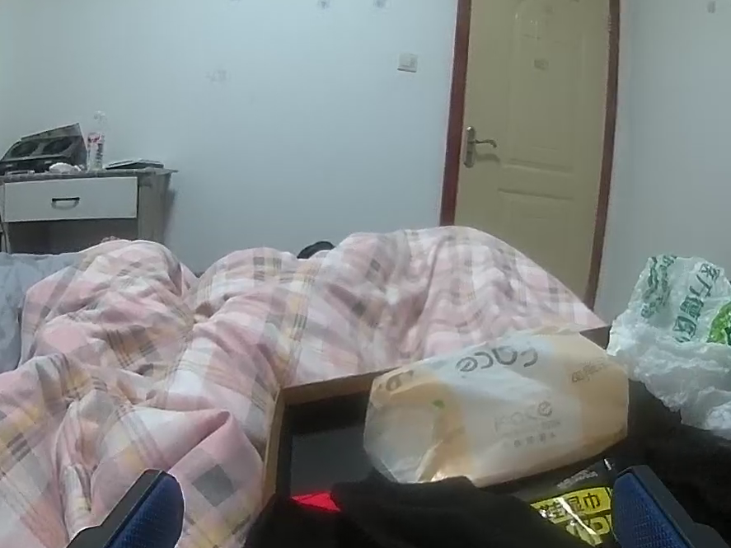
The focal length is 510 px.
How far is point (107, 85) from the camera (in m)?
1.803
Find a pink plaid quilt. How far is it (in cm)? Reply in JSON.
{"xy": [126, 373], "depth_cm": 31.4}
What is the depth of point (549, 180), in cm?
239.1
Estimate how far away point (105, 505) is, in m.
0.181
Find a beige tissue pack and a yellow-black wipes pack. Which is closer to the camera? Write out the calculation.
Beige tissue pack: at (497, 406), depth ≈ 28.9 cm
Yellow-black wipes pack: at (575, 509), depth ≈ 19.9 cm
Depths: 19.9 < 28.9
Answer: yellow-black wipes pack
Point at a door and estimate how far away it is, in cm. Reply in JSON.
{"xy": [534, 134], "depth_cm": 230.4}
